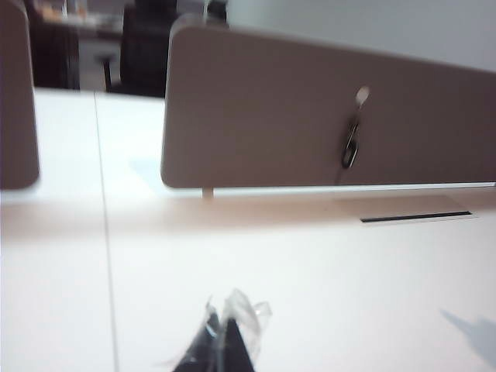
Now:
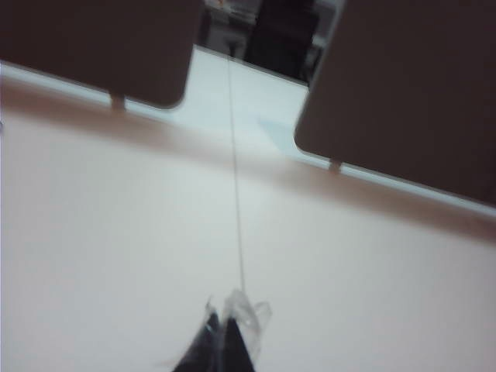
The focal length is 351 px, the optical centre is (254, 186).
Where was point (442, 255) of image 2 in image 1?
[302, 251]
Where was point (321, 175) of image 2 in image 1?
[196, 206]
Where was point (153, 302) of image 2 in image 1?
out of view
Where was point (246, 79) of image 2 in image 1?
[116, 113]
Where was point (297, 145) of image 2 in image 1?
[166, 185]
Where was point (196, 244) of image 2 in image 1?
[71, 333]
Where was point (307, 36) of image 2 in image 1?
hidden
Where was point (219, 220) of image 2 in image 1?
[93, 297]
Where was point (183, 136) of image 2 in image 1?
[48, 212]
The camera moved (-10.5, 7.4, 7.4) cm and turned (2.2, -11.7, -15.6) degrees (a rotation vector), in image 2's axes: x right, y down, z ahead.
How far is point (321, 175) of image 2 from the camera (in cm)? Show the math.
Match in image 1: (196, 206)
Lens distortion: small
Corrected for the turn = (196, 206) rotated by (-2.2, 11.7, 15.6) degrees = (262, 213)
Disparity in x = 262 - 321 = -59 px
Pixels from centre = 262 - 254 = 8 px
Depth = (focal length × move right - pixels from centre × move ahead) / disparity = (351 × (-10.5) - 8 × 7.4) / (-59) = (-3685.5 - 59.2) / (-59) = -3744.7 / (-59) = 63.5 cm
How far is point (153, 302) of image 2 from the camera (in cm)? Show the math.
Match in image 1: out of view, so can't triangulate
Depth ≈ 29.0 cm
